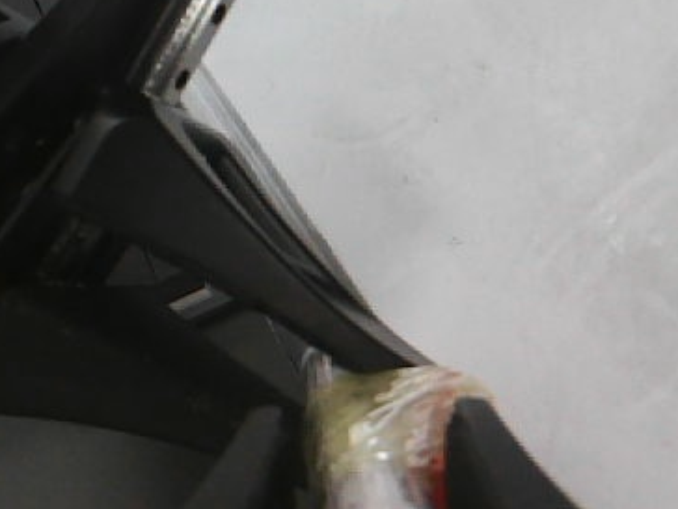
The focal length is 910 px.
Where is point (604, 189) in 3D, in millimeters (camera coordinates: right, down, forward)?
(74, -18, 250)

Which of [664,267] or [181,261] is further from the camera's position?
[664,267]

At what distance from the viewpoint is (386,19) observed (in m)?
0.33

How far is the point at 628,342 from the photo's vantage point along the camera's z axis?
0.24 metres

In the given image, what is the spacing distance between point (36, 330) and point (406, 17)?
200mm

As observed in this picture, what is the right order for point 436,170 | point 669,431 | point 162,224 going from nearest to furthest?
1. point 162,224
2. point 669,431
3. point 436,170

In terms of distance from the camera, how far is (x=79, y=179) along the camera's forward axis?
0.16m

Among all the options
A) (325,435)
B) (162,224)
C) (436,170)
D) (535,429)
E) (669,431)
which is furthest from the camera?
(436,170)

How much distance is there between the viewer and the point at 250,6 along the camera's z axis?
38.9 cm

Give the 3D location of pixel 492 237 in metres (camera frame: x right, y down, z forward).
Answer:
(0.046, -0.005, 0.273)

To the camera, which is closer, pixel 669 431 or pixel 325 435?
pixel 325 435

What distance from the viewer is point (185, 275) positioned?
0.560 ft

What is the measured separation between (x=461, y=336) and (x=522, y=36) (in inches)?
3.74

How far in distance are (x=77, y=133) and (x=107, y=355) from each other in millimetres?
41

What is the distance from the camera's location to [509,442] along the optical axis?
99 mm

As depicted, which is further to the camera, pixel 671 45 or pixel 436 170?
pixel 436 170

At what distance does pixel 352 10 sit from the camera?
34.2cm

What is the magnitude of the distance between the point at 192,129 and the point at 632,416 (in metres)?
0.13

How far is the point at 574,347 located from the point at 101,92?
14.3 cm

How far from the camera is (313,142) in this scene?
339mm

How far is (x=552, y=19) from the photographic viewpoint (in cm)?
27.4

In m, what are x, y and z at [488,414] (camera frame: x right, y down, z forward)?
(0.017, 0.018, 0.104)
